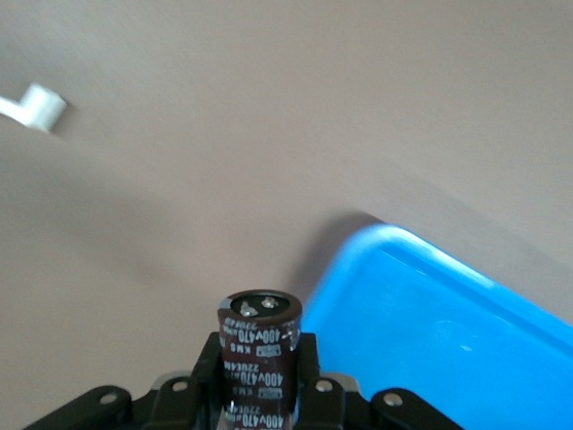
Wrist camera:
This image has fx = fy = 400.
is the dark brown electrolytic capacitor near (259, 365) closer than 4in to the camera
No.

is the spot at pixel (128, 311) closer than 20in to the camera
Yes.

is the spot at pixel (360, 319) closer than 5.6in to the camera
No.

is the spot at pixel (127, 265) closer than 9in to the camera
No.

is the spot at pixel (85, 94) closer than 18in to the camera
Yes.

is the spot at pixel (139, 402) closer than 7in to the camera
Yes.

